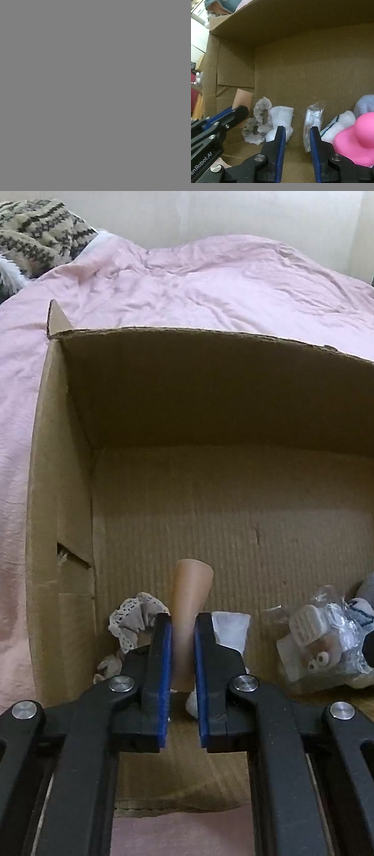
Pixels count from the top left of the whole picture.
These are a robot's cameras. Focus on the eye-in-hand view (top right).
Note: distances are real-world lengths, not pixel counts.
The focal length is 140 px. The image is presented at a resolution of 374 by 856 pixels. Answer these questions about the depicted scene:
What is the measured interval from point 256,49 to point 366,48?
197 mm

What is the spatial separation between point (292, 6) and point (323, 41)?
0.243ft

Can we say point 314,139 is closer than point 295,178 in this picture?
Yes

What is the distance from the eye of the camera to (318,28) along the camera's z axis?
18.6cm

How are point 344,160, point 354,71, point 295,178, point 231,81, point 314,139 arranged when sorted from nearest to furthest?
point 344,160, point 314,139, point 295,178, point 354,71, point 231,81

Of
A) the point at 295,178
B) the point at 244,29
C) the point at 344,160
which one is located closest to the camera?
the point at 344,160

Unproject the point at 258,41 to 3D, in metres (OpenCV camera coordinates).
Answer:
(-0.044, -0.088, 0.242)

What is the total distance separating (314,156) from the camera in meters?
0.08

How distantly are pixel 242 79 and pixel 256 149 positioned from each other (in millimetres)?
121

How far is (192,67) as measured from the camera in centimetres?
189.9

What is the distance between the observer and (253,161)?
0.239ft

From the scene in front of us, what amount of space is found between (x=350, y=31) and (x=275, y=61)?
0.13 meters

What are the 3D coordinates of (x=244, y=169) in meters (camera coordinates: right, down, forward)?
(-0.021, 0.041, 0.067)

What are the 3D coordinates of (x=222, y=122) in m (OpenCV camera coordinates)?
(-0.070, 0.035, 0.153)

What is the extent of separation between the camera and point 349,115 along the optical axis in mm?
141

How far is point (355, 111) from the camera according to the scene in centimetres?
14.1

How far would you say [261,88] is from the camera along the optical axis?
257mm

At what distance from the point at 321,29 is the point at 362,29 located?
0.06m

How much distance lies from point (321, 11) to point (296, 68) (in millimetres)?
94

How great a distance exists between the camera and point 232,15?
150 mm

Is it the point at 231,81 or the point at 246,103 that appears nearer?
the point at 246,103

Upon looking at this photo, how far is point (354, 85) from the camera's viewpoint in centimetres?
16.0
